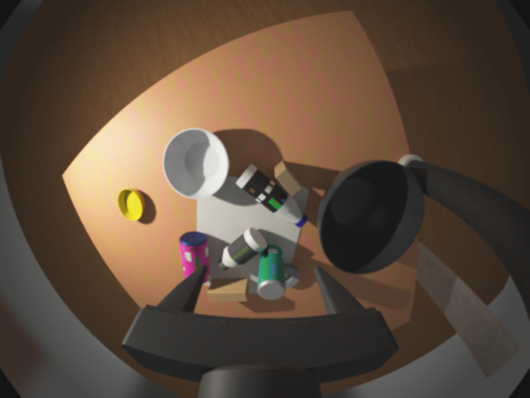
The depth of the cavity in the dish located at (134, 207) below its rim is 21 millimeters.
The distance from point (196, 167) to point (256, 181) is 142 millimeters.
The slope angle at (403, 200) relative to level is 68°.
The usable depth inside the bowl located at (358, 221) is 114 millimeters.
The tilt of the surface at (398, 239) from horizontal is 78°.
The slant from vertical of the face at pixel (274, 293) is 90°.
